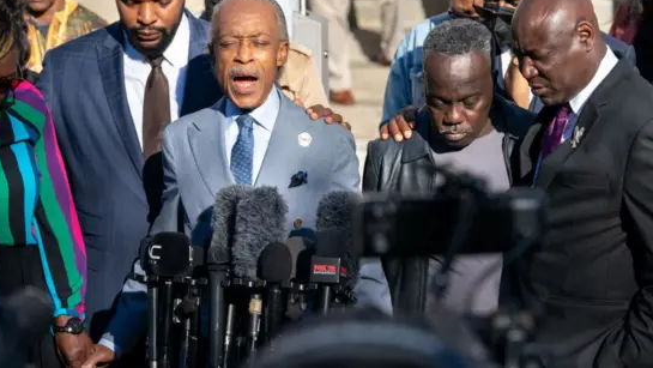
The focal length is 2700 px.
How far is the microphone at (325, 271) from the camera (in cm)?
741.9
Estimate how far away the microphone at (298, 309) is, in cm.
749.3
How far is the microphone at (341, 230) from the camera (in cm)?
768.6
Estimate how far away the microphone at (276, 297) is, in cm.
741.9
